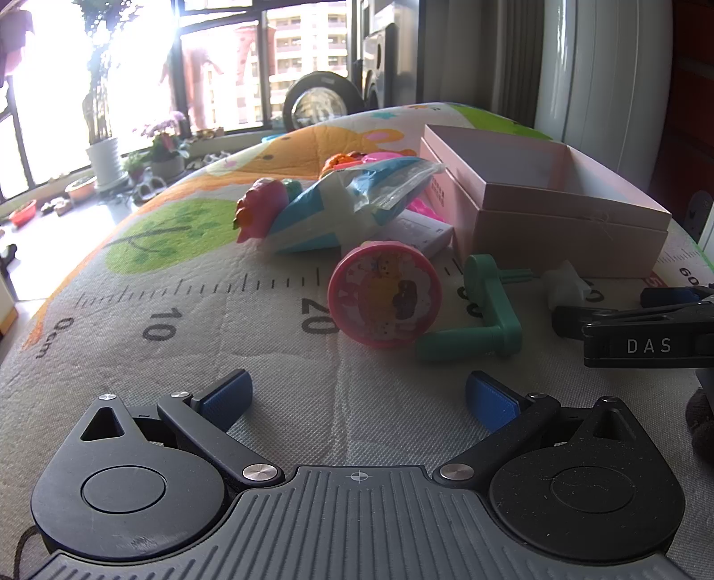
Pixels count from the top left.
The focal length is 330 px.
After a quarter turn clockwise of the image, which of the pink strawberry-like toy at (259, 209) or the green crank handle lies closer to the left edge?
the green crank handle
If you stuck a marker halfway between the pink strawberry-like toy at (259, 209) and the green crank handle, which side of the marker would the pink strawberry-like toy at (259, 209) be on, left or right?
left
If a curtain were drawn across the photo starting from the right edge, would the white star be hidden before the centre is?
yes
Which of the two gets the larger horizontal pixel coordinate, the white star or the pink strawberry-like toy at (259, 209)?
the white star
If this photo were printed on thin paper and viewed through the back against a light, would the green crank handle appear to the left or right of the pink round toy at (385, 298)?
left
